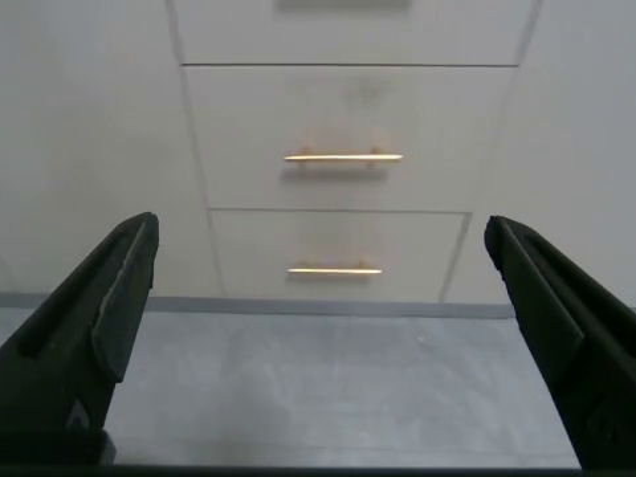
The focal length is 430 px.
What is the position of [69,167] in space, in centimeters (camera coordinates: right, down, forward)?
(-38.2, -10.9, 63.8)

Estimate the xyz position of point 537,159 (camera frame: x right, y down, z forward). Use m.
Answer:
(0.311, -0.113, 0.633)

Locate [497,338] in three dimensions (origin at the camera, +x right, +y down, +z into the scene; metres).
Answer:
(0.335, 0.188, 0.831)

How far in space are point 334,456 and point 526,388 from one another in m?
0.351

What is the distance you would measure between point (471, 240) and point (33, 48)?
2.264ft

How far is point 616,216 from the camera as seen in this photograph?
0.714m

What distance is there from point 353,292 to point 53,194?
0.557 metres

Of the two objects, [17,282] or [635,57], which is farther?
[17,282]

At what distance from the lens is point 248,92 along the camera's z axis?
1.813ft

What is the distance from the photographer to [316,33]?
1.659ft

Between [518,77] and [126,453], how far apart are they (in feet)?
2.574

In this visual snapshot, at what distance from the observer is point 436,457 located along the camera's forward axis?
681mm

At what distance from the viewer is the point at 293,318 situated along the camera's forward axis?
85.1 cm

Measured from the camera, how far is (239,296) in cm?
86.7

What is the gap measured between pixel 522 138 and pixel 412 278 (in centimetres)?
32.0

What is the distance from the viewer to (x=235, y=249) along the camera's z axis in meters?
0.764

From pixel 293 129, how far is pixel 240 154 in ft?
0.287

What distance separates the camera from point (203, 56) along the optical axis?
0.521 meters

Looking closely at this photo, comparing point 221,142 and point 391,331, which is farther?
point 391,331

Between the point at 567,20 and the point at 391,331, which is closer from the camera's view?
the point at 567,20

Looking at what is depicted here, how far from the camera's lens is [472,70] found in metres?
0.541
